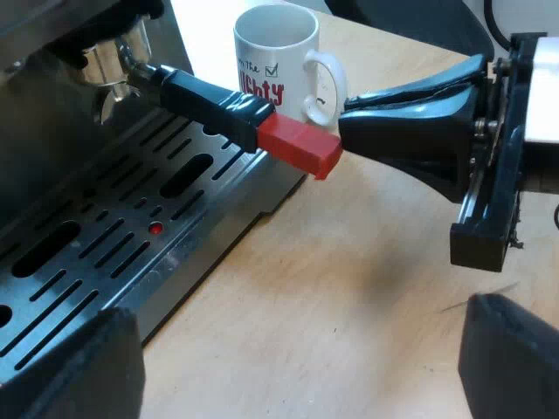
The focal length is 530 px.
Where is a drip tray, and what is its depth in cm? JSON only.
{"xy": [134, 230], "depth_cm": 38.8}
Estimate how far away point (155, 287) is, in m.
0.362
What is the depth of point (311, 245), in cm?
44.8
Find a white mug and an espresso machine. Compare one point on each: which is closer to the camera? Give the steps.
White mug: pixel (276, 35), depth ≈ 53.9 cm
Espresso machine: pixel (128, 198), depth ≈ 40.9 cm
Compare the depths: 40.9 < 53.9
Closer to the camera: espresso machine
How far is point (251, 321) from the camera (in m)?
0.401
